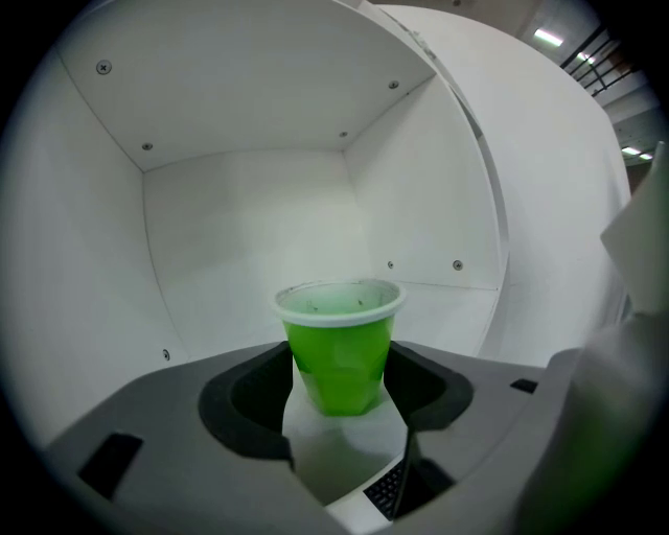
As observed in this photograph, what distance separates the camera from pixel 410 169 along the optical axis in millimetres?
207

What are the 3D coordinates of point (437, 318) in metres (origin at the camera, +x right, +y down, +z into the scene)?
(0.113, 0.059, 0.153)

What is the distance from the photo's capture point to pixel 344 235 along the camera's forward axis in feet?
1.028

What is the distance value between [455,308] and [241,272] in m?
0.297

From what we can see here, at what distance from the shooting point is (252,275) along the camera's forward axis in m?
0.232

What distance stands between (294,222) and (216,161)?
0.167m

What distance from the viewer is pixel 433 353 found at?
2.42 inches

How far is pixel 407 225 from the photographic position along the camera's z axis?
0.246 m

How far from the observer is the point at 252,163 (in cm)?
22.0

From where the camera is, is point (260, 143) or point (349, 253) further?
point (349, 253)

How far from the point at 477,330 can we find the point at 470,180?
174 millimetres

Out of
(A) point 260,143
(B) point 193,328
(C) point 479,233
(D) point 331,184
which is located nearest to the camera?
(C) point 479,233

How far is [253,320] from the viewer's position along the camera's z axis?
23.2cm

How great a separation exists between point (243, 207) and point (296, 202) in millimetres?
90

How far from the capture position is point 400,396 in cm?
6.4

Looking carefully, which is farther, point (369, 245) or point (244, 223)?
point (369, 245)

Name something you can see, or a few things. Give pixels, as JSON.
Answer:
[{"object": "cup", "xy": [339, 346]}]

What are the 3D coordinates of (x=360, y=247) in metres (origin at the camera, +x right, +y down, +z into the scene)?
(0.053, -0.040, 0.333)
